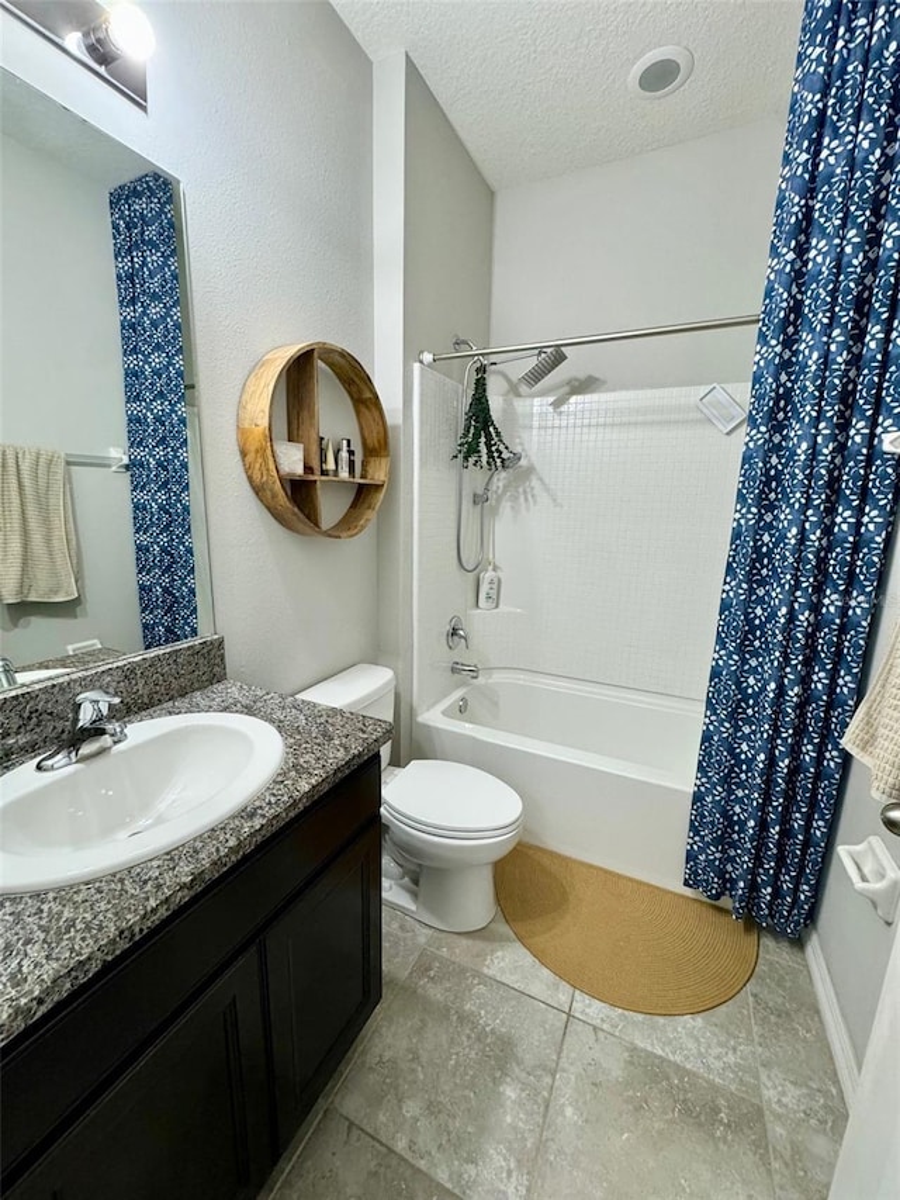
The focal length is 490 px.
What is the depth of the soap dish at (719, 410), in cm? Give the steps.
Edge pixels: (705, 391), (739, 428)
Real span ≈ 21.2 cm
Span in pixels = √((739 − 705)² + (428 − 391)²) = 50 px
Depth = focal length × real span ÷ span in pixels = 490 × 21.2 ÷ 50 = 207.8 cm
